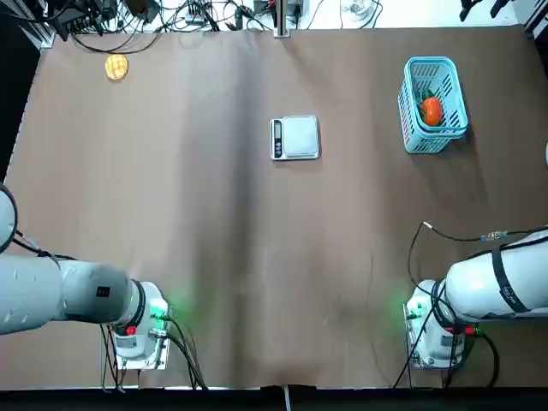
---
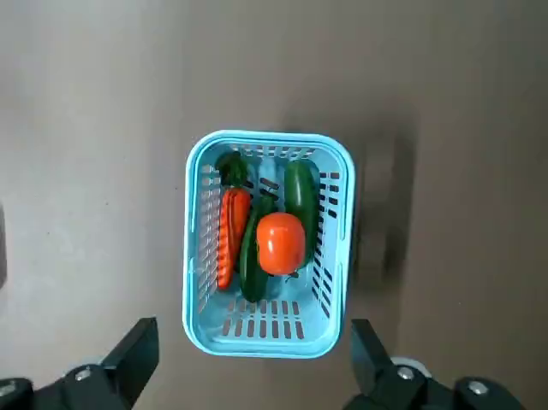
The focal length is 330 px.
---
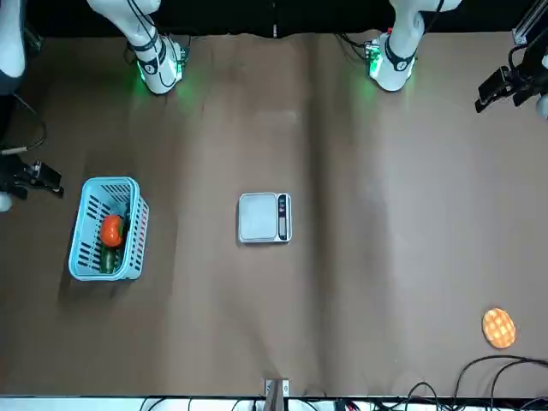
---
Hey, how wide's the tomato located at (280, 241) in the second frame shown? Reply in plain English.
About 6.6 centimetres across.

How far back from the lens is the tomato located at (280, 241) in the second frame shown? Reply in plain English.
44.6 centimetres or so.

